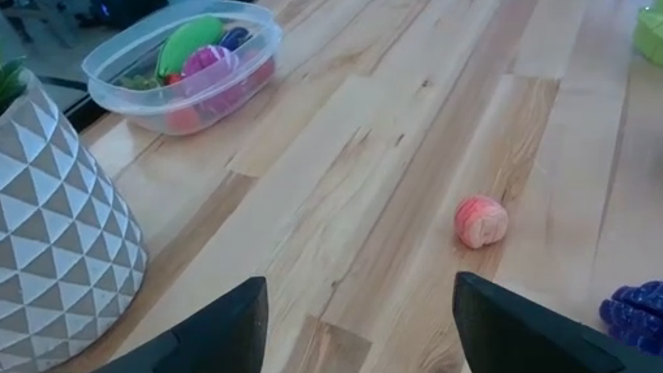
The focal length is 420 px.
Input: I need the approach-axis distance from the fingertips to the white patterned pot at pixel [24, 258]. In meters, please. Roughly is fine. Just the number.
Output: 0.08
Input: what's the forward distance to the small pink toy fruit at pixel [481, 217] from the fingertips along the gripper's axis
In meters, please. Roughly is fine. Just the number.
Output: 0.12
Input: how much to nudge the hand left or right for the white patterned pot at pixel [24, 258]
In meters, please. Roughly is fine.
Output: left by 0.15
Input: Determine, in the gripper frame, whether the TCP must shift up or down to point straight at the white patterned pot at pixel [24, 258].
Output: down
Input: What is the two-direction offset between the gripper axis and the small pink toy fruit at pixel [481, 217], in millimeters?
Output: right by 77 and down by 21
